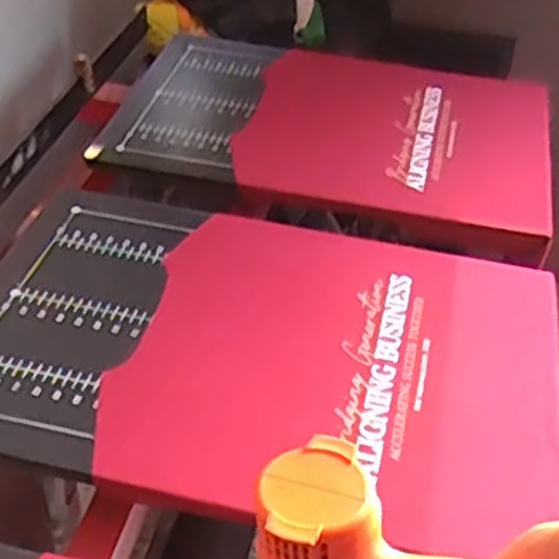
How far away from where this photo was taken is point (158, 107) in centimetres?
120.7

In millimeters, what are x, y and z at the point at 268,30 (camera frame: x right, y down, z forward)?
(-20, -449, 1479)

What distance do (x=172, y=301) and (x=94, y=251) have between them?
0.444ft

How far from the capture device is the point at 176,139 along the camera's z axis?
114.6 centimetres

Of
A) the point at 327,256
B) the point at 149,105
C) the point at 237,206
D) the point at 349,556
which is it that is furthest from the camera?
the point at 149,105

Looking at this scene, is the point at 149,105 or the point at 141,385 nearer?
the point at 141,385

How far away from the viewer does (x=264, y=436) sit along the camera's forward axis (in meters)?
0.735

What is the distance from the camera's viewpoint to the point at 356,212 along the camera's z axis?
1.067 m

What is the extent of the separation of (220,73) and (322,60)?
0.167 m

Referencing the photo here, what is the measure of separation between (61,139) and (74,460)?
65.5 centimetres

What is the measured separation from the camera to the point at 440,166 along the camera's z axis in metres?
1.147

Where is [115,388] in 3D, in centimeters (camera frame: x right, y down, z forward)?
(-15.6, 10.3, 75.7)

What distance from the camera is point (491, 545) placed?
0.666 m

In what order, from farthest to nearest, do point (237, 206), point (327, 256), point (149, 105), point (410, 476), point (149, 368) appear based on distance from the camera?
point (149, 105), point (237, 206), point (327, 256), point (149, 368), point (410, 476)

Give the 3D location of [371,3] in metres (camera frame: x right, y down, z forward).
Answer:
(0.184, -0.554, 1.658)

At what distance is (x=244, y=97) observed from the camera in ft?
4.105

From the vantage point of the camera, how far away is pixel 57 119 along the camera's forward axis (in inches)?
46.90

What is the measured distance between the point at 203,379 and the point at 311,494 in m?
0.393

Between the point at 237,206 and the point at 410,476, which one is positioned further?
the point at 237,206

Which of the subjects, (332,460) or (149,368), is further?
(149,368)

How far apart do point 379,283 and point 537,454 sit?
0.261 meters

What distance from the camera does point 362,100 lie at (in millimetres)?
1274

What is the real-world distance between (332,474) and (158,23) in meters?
1.327
